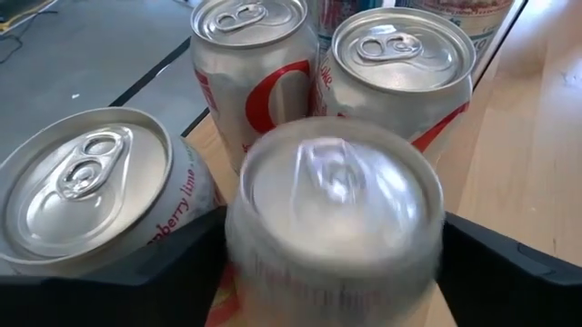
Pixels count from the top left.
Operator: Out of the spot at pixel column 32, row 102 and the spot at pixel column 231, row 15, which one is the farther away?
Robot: The spot at pixel column 32, row 102.
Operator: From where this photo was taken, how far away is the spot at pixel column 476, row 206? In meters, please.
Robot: 0.253 m.
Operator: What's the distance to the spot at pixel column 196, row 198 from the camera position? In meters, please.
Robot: 0.096 m.
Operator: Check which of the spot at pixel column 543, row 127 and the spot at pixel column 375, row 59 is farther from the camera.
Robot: The spot at pixel column 543, row 127.
